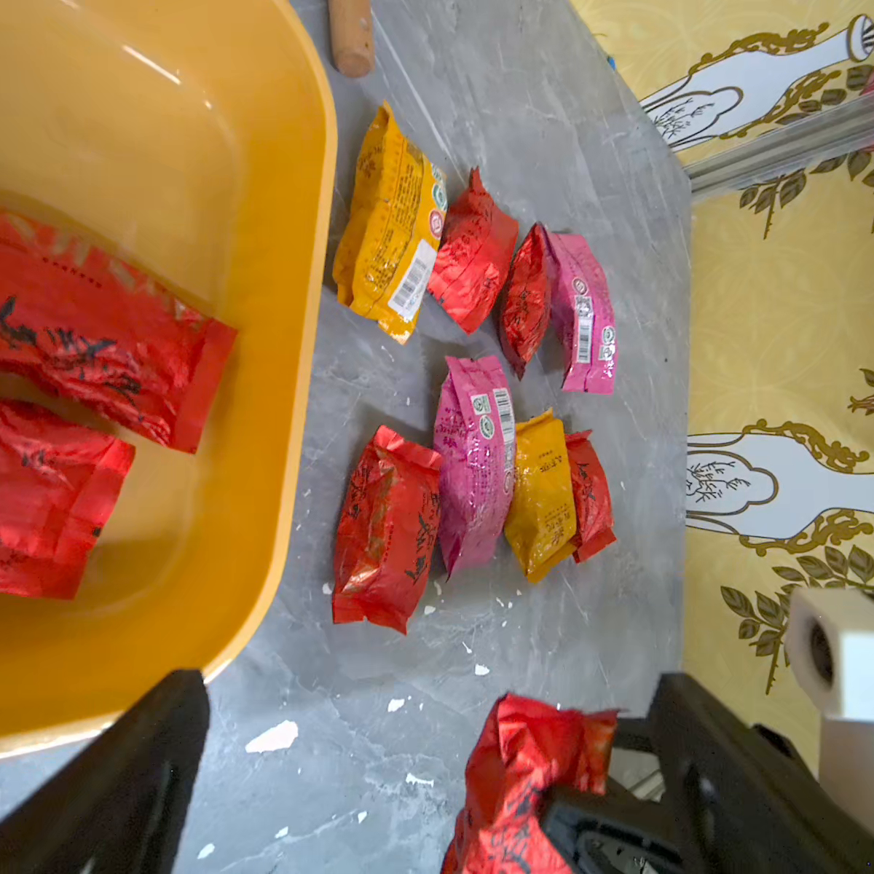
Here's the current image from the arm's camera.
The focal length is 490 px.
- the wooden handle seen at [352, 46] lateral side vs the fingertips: left
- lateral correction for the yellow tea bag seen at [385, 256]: left
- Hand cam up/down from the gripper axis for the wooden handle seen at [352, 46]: up
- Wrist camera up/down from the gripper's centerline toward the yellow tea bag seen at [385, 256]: up
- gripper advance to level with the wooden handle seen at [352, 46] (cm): 25.9
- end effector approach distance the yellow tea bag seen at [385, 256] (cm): 20.5
